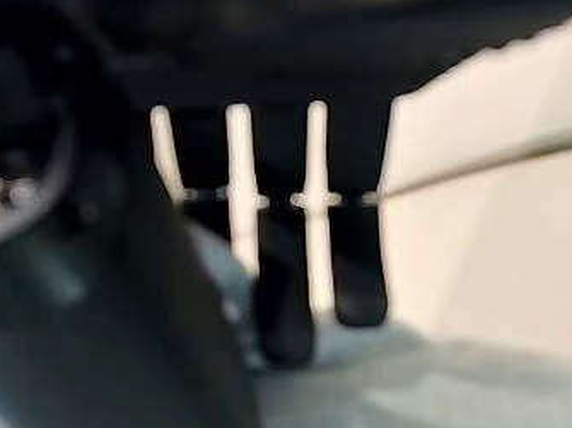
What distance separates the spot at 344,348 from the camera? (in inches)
5.3
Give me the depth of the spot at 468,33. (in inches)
2.3
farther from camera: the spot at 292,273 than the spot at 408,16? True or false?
true
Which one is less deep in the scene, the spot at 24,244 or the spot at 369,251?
spot at 24,244
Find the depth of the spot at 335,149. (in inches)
4.6
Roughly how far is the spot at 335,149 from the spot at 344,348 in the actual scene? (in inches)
2.1
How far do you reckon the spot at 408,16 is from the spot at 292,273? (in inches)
2.9
